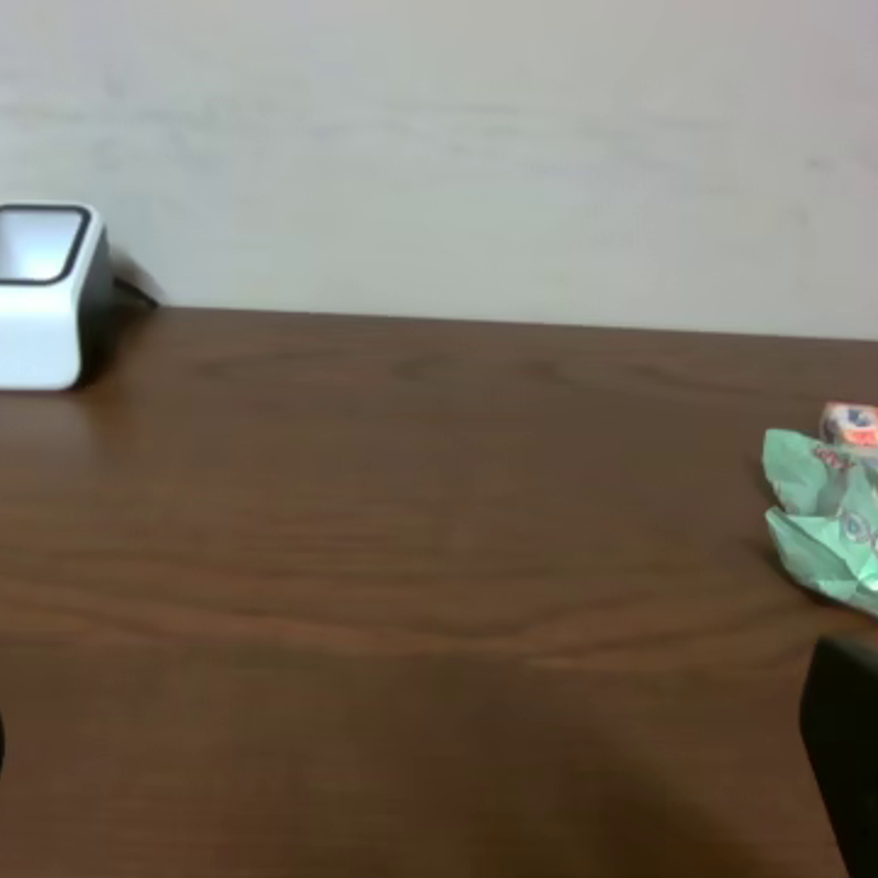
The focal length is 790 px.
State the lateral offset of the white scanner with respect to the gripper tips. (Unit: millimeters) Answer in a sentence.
Measured left/right from the fingertips, the white scanner sits 214 mm left.
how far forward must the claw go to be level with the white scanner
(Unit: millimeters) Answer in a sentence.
Looking down the gripper's axis, the fingertips are behind the white scanner by 387 mm.
